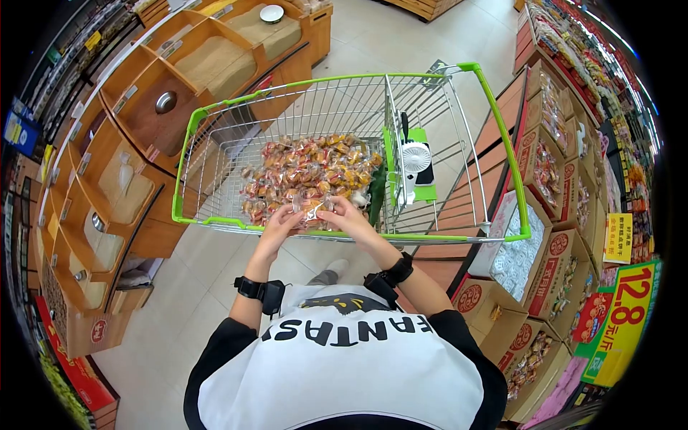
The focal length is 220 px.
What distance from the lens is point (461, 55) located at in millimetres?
1645

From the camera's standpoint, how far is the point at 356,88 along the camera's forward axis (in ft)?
4.613

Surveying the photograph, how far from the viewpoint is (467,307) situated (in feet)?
1.767

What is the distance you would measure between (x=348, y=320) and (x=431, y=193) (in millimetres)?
542

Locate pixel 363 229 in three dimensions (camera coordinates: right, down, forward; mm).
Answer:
(54, 46, 392)

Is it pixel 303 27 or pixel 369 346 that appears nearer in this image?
pixel 369 346

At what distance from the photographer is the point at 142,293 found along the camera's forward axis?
1.096 metres

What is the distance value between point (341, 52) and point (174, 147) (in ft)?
5.226

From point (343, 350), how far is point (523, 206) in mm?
545

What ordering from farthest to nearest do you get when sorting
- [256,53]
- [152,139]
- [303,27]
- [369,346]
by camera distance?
[303,27], [256,53], [152,139], [369,346]

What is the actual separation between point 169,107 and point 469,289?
1505 mm

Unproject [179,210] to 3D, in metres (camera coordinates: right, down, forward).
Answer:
(-0.476, 0.017, 0.560)

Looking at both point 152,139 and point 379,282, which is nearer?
point 379,282

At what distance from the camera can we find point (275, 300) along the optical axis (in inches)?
14.37

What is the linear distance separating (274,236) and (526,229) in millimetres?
604

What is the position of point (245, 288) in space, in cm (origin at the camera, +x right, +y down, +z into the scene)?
(-16.5, 15.8, 36.9)

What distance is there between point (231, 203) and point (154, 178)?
50.5 centimetres

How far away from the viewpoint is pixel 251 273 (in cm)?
37.9

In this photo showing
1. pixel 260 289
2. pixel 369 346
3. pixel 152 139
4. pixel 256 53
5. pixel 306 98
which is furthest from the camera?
pixel 306 98

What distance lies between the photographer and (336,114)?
1.581 meters

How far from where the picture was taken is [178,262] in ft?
4.282

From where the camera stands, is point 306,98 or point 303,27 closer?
point 303,27

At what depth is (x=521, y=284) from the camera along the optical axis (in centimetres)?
55.2
